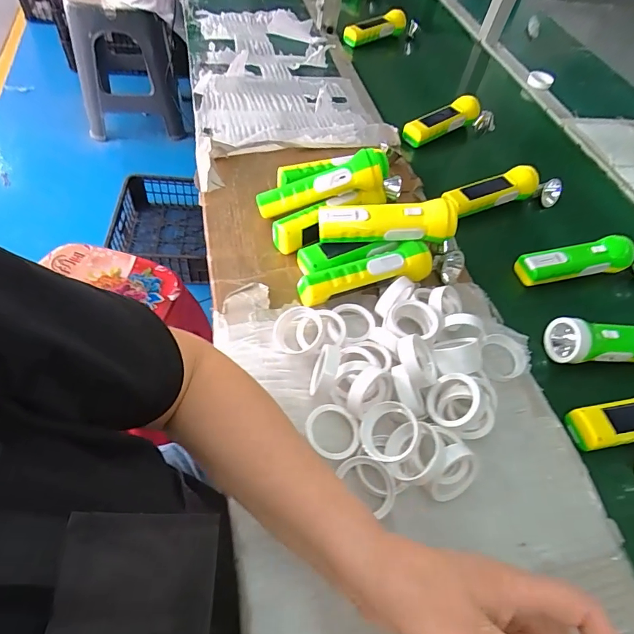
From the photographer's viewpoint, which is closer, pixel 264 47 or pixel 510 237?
pixel 510 237

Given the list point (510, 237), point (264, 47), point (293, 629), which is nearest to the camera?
point (293, 629)

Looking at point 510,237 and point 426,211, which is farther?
point 510,237

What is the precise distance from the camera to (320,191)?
513 millimetres

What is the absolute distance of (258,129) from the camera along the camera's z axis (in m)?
0.650

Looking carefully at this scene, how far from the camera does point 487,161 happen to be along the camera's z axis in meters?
0.905

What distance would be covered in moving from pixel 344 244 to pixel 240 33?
550 mm

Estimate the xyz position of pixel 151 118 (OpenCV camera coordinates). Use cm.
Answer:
(-62.2, -74.8, 157.3)

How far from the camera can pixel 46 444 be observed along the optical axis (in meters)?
0.178

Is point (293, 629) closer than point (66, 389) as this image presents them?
No

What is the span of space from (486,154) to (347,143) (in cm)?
41.7

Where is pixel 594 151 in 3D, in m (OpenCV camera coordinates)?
(0.443, -0.265, 0.667)

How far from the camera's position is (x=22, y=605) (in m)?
0.144

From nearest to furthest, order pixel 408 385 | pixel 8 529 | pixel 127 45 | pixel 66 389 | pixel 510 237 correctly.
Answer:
pixel 8 529
pixel 66 389
pixel 408 385
pixel 510 237
pixel 127 45

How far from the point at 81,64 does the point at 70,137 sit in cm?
49.3

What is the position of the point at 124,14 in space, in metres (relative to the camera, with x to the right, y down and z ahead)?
(-0.536, -0.842, 1.161)

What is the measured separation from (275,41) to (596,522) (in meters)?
0.855

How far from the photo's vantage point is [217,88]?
712 mm

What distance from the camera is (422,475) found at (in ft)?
1.143

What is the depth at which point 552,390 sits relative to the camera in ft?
1.581

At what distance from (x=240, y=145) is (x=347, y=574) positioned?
57.5 cm

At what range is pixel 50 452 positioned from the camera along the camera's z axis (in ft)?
0.591

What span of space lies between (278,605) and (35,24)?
6.694 ft
